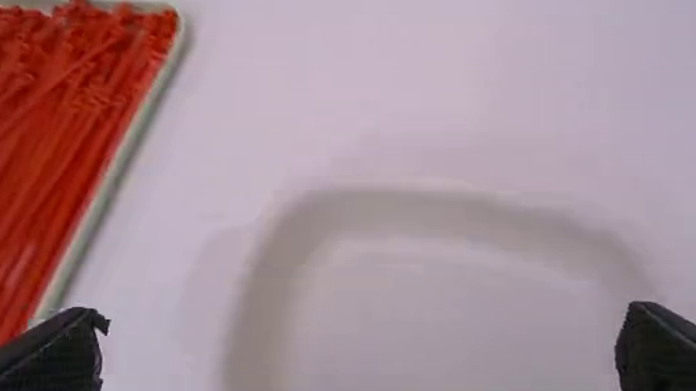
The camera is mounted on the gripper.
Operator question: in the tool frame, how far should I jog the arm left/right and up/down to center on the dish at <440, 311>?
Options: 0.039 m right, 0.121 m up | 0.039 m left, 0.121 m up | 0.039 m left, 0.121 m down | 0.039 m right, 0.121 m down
0.039 m right, 0.121 m down
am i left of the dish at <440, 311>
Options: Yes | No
Yes
